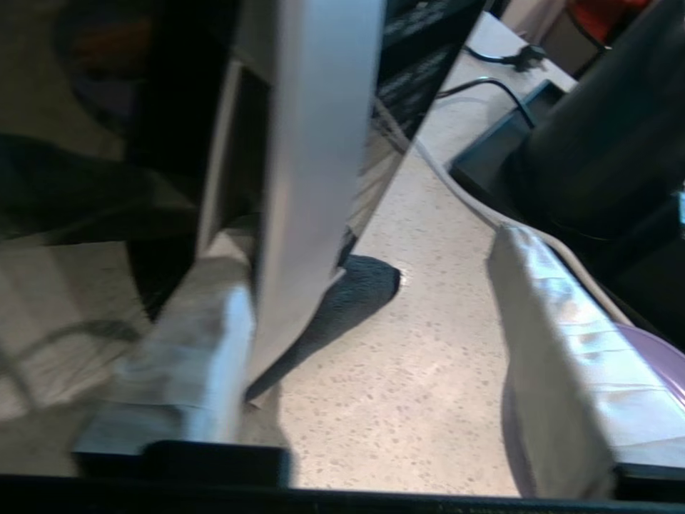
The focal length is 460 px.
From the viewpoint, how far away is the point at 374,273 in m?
0.321

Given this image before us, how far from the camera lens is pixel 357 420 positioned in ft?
0.891

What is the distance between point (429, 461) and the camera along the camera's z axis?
0.269 meters

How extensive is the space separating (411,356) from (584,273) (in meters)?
0.193

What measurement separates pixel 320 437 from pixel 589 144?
11.98 inches

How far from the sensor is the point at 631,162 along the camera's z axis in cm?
35.5

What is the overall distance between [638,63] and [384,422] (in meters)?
0.305

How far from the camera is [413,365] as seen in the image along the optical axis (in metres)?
0.299

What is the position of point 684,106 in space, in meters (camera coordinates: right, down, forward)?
(0.236, -0.104, 0.318)

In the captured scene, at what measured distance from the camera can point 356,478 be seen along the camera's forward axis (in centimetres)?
25.5

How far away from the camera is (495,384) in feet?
1.016

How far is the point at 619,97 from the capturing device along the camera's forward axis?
0.341m

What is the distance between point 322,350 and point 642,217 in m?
0.293

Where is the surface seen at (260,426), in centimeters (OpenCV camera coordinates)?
(-4.7, 9.7, 26.2)

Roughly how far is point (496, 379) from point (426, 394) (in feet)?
0.186

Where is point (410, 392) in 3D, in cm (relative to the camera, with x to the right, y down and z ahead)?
(4.3, 8.5, 28.8)

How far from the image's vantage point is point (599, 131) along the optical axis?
35.8 cm
